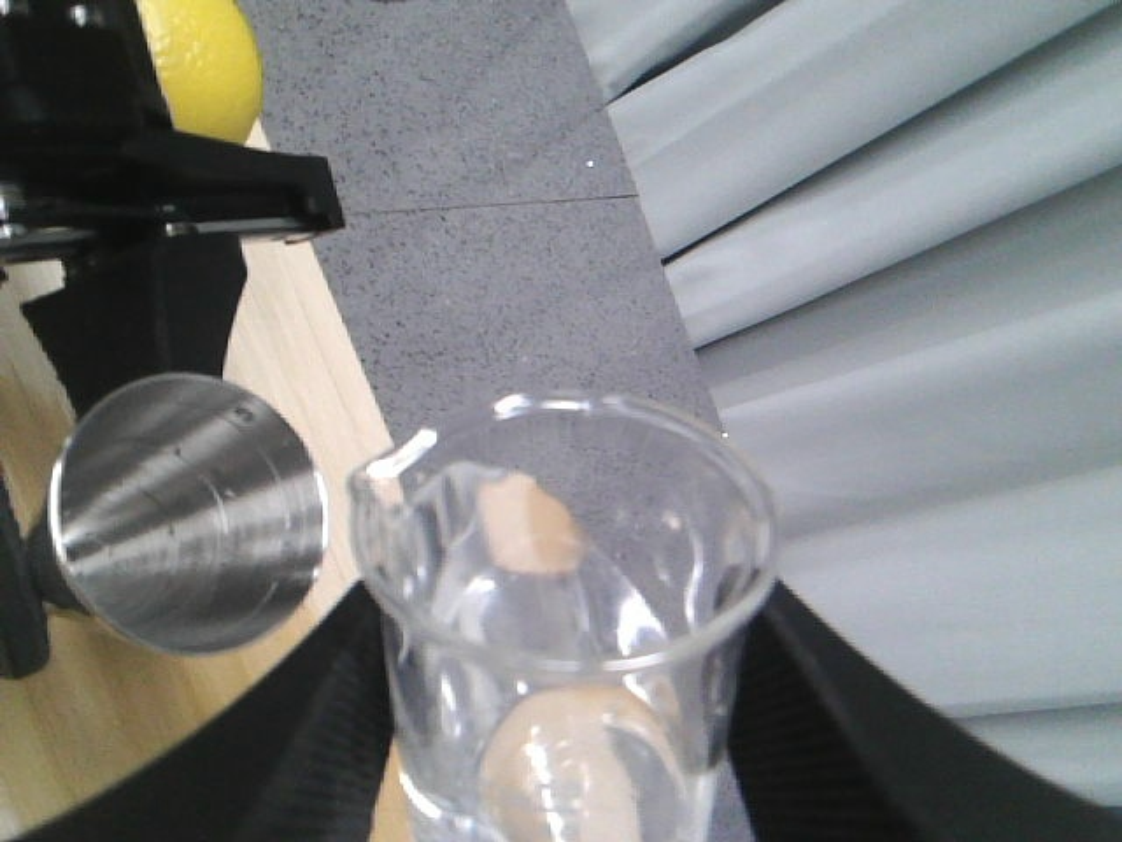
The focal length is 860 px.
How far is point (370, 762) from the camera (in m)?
0.099
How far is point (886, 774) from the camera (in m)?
0.070
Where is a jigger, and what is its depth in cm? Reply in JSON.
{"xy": [181, 534], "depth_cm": 14.9}
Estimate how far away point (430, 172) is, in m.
0.456
